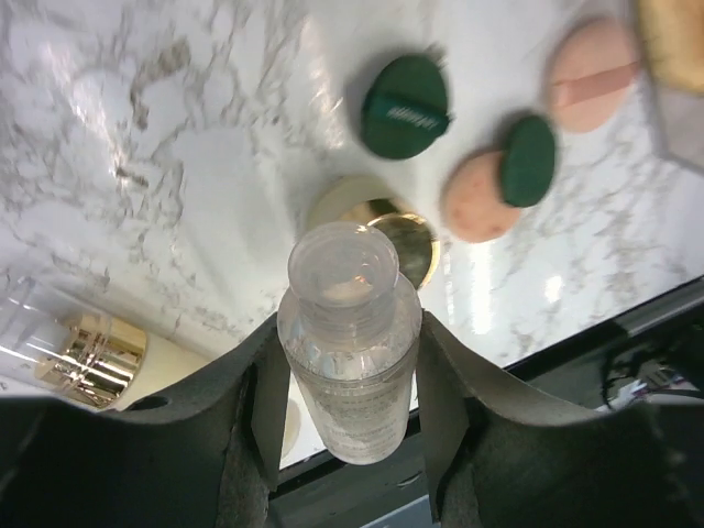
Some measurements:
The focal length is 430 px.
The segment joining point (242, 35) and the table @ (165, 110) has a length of 4.4 centimetres.
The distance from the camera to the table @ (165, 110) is 17.9 centimetres.
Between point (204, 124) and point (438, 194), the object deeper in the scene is point (438, 194).
